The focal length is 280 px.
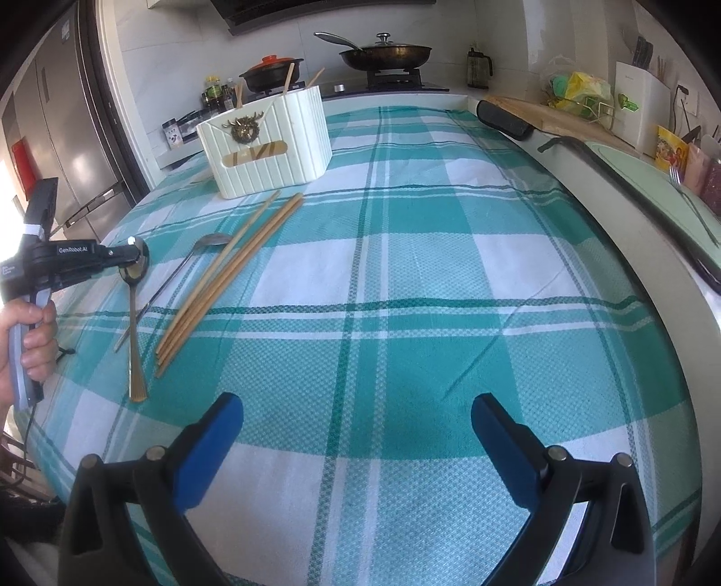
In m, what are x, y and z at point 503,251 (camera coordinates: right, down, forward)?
(0.119, -0.049, 0.198)

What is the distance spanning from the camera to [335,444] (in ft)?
0.414

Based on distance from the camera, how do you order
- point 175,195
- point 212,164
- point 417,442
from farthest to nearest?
point 175,195, point 212,164, point 417,442

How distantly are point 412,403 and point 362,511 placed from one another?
6.1cm

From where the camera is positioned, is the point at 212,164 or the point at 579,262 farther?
the point at 212,164

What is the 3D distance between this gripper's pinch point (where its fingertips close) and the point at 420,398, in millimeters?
34

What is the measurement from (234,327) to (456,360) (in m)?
0.151

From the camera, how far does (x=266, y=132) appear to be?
0.271 metres

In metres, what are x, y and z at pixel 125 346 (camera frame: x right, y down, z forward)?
(-0.214, 0.032, 0.190)

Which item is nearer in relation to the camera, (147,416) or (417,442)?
(417,442)

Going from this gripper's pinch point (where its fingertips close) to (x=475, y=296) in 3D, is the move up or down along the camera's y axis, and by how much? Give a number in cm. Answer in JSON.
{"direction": "up", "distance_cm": 4.7}

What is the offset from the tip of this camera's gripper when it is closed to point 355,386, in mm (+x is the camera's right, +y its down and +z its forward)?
(-2, 4, 17)

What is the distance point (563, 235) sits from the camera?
20.2 centimetres

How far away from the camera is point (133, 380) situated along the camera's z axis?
163 mm

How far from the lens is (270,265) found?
22.7 centimetres

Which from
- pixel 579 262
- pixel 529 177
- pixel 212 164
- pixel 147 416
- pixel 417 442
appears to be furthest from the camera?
pixel 212 164

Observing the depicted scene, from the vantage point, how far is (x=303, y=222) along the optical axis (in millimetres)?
265

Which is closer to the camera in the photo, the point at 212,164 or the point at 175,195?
the point at 212,164

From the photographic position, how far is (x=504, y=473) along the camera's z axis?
0.071 meters

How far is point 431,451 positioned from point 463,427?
20 mm

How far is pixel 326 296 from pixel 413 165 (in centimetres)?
24.1

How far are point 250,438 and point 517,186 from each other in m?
0.360

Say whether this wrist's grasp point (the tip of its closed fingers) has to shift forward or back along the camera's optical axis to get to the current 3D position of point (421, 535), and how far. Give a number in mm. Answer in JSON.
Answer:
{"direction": "back", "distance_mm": 39}

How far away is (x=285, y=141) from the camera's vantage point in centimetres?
28.2

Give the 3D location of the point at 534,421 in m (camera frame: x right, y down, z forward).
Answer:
(0.093, 0.057, 0.114)

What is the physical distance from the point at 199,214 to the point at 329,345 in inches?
12.39

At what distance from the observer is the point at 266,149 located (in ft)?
0.953
